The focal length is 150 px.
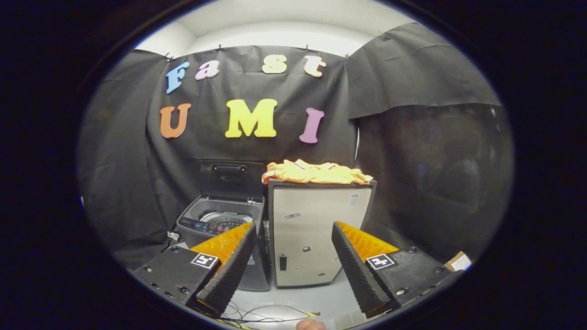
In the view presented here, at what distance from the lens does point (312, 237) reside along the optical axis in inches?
20.27

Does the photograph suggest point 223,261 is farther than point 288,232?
No

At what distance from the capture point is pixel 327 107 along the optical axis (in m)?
1.038

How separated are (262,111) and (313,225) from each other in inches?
34.70

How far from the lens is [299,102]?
99.2cm

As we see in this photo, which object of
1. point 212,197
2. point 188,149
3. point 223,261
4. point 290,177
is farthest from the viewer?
point 188,149

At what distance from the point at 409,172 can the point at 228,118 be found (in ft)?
3.905

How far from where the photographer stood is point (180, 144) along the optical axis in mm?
873

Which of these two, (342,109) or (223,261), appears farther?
(342,109)

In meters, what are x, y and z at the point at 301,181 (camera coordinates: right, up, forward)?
(0.010, -0.053, 0.455)

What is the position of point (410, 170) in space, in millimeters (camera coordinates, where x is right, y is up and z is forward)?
(573, -25, 587)

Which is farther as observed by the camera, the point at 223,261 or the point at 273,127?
the point at 273,127

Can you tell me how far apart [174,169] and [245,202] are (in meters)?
0.792

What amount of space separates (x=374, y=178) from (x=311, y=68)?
1082 mm

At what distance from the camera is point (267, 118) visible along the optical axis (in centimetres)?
96.8

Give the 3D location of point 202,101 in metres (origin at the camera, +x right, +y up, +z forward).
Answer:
(-0.720, 0.566, 0.841)

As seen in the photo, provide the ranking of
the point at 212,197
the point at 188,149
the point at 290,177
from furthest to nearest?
the point at 188,149 → the point at 212,197 → the point at 290,177

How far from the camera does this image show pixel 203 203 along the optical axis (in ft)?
2.116

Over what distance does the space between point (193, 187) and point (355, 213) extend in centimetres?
115.1

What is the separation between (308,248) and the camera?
1.736 feet

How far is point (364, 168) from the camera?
0.976m

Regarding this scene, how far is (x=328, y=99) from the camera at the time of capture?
1.025 meters

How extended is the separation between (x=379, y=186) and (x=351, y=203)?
0.453 meters
